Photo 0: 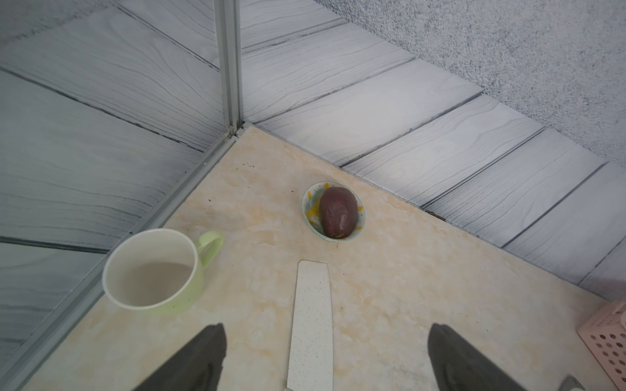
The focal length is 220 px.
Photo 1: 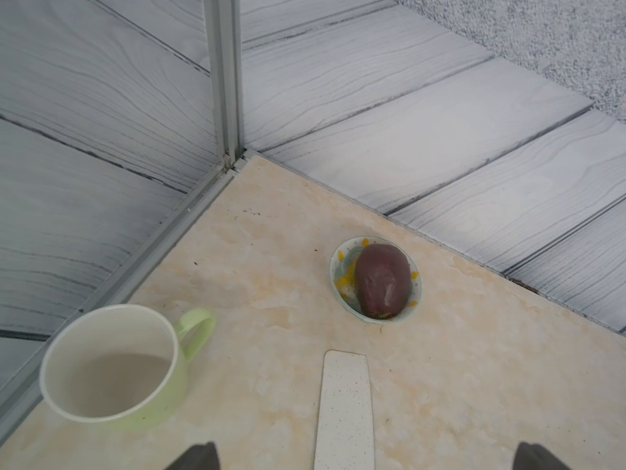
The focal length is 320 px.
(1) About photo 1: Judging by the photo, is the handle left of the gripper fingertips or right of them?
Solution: left
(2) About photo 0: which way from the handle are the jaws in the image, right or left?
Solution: right
